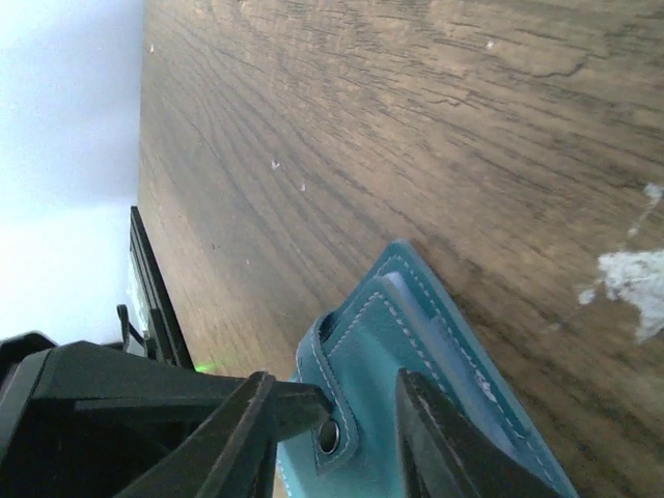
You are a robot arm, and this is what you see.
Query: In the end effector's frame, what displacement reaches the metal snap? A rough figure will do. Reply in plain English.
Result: 0 cm to the left, 3 cm down and 1 cm forward in the hand's frame.
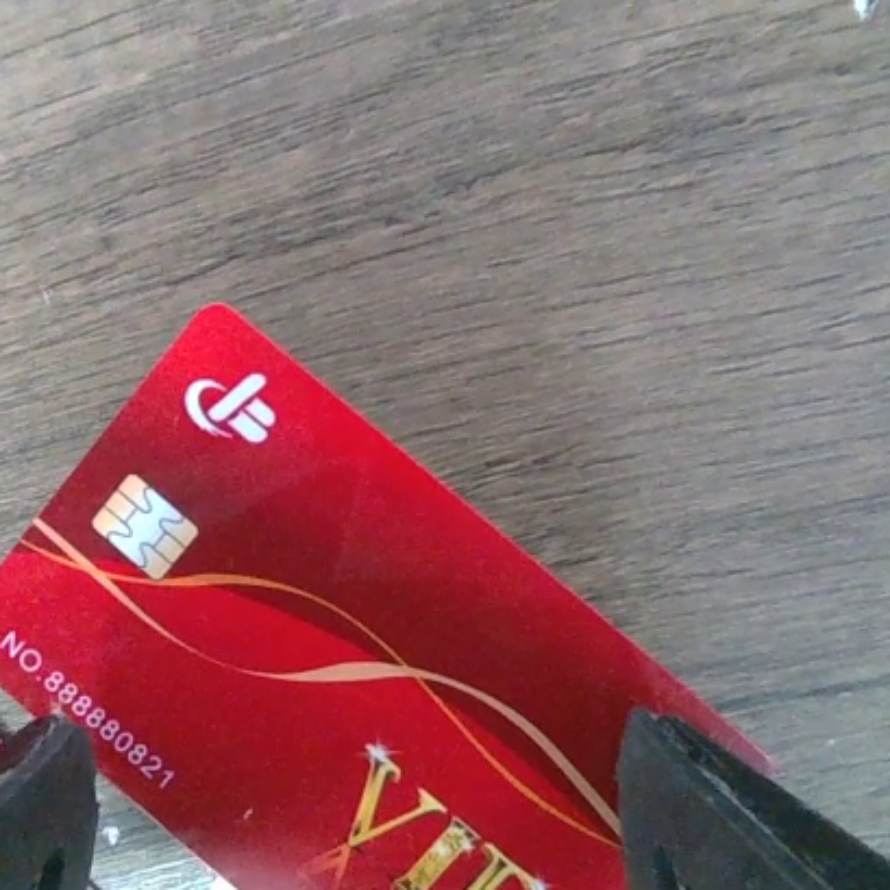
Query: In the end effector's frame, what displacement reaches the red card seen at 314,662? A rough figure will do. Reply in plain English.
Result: 0 cm to the left, 1 cm up and 1 cm forward in the hand's frame.
